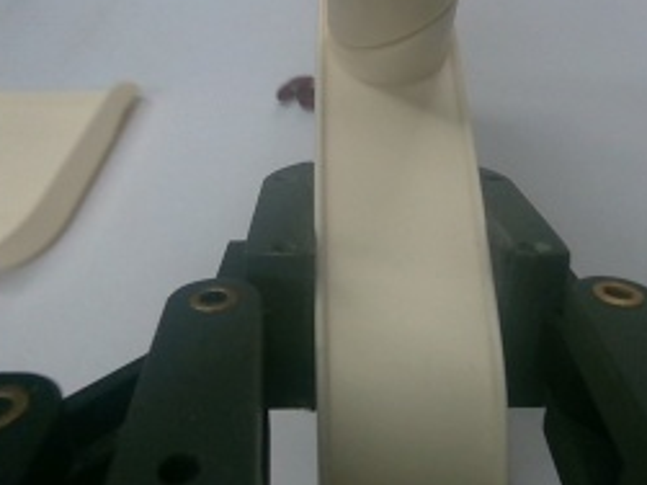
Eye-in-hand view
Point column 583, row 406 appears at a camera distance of 0.071m.
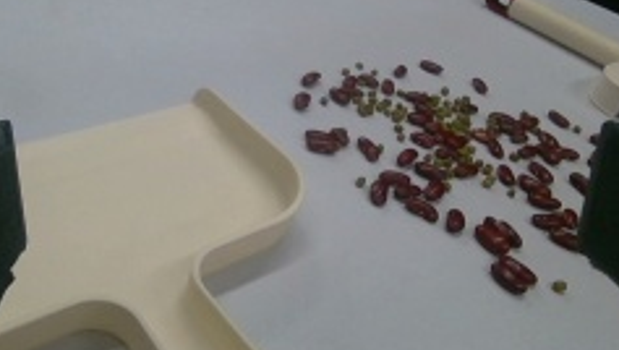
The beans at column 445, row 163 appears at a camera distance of 0.309m.
